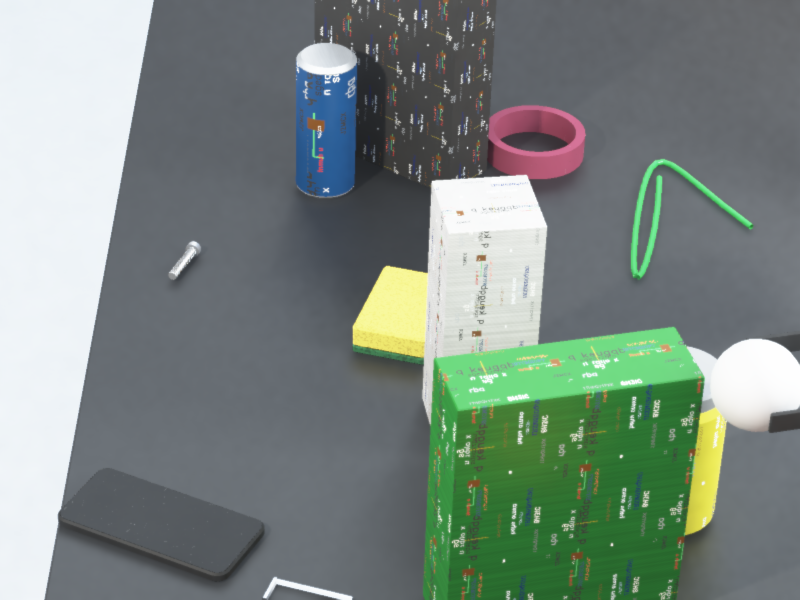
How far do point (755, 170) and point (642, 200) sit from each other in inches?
5.00

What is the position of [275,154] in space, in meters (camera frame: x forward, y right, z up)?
(2.152, -0.115, 0.134)

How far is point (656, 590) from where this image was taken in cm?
163.5

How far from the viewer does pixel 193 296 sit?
196.0cm

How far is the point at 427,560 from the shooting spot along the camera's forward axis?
163.4 centimetres

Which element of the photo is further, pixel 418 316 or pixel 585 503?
pixel 418 316

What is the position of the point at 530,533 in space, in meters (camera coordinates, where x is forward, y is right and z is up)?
(1.573, 0.088, -0.158)

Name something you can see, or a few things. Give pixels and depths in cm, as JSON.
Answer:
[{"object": "box", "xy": [562, 469], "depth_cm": 154.8}]

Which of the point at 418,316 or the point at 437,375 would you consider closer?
the point at 437,375

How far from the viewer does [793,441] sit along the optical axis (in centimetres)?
182.1

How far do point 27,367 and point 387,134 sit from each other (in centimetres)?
116.5

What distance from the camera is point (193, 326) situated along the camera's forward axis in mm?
1924

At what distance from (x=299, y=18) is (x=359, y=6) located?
0.32 meters

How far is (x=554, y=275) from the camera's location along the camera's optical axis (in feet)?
6.57

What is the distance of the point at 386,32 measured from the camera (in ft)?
6.75

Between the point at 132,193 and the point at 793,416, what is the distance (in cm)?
78.5

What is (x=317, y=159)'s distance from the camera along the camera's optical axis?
206.4 cm

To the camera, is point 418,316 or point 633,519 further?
point 418,316
